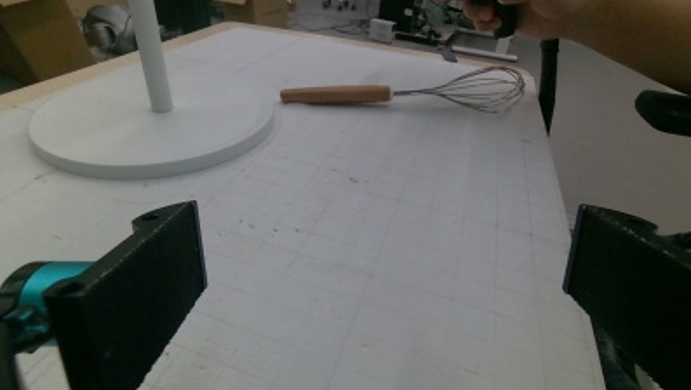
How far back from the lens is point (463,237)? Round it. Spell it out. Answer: Twenty-six centimetres
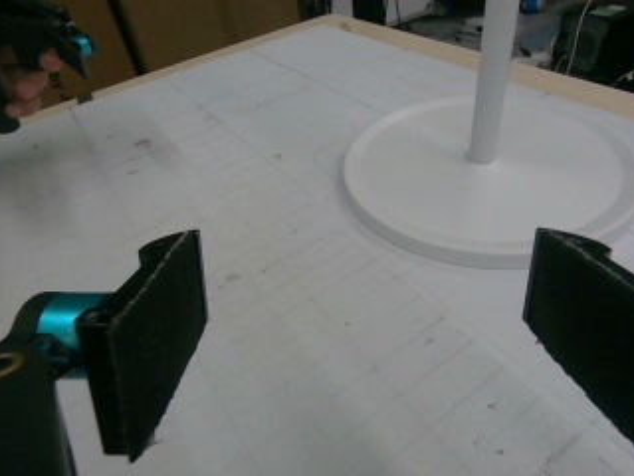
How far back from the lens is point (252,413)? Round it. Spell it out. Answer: Twenty centimetres
